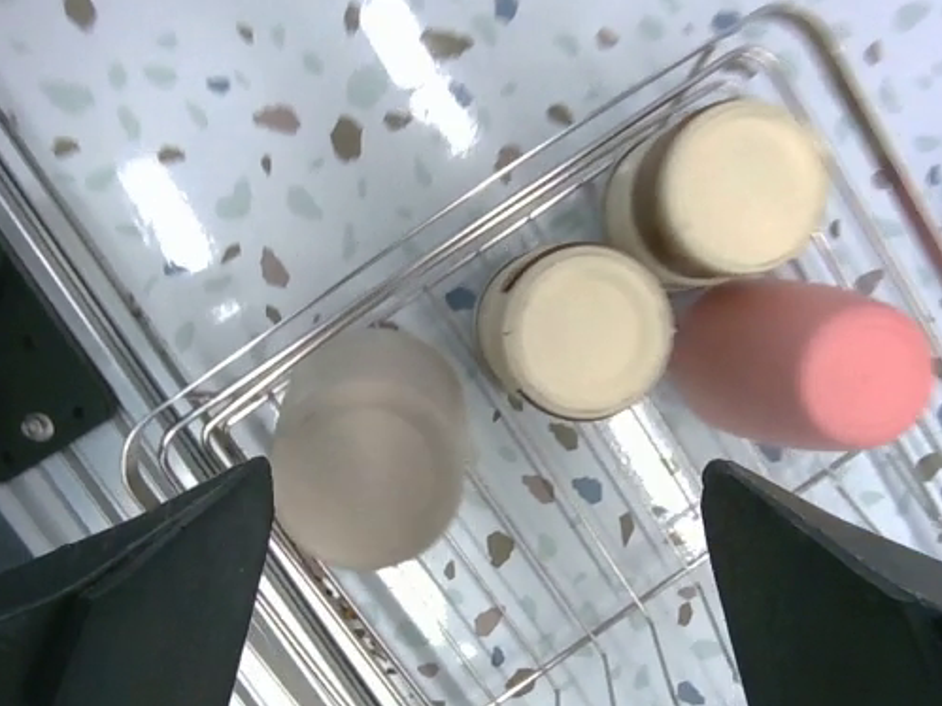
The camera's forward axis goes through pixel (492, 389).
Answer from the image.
from the fingertips to the pink cup, what's the x, y, z offset in mm? axes are x right, y down, z forward. (108, -27, 120)
